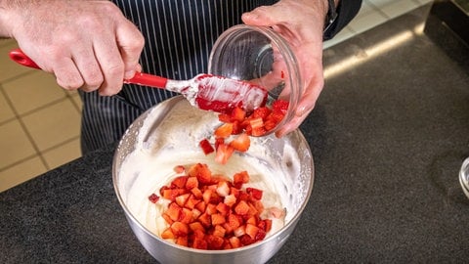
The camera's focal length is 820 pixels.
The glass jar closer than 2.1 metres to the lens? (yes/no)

yes

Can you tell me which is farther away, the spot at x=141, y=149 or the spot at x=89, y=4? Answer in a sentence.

The spot at x=141, y=149 is further away.

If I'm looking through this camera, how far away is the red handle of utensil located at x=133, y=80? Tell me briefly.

Roughly 0.939 metres from the viewpoint.

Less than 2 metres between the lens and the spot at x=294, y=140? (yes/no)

yes

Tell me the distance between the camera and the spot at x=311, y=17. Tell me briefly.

Roughly 1.069 metres.

